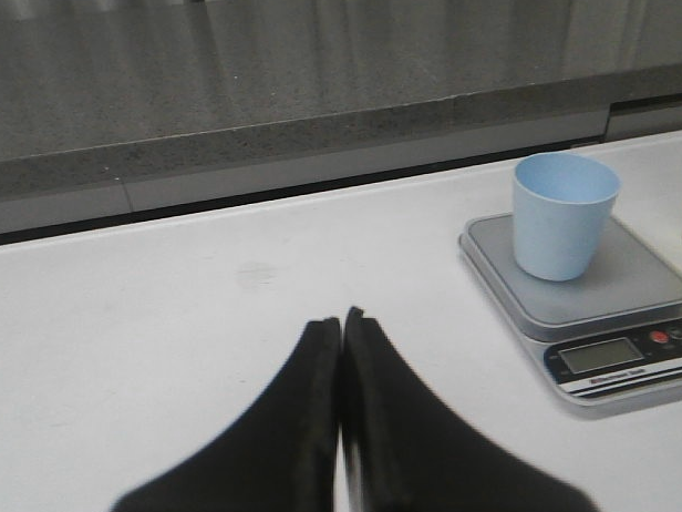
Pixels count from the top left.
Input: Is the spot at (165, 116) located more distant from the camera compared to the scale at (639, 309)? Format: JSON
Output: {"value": true}
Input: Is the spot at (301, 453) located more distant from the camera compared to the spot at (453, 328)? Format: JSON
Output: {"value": false}
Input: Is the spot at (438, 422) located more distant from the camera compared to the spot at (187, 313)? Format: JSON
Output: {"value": false}
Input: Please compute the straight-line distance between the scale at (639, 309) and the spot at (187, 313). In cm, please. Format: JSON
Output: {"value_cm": 37.0}
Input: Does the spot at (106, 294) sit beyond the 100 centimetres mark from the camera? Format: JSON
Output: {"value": false}
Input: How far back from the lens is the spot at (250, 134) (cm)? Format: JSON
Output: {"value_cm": 57.4}
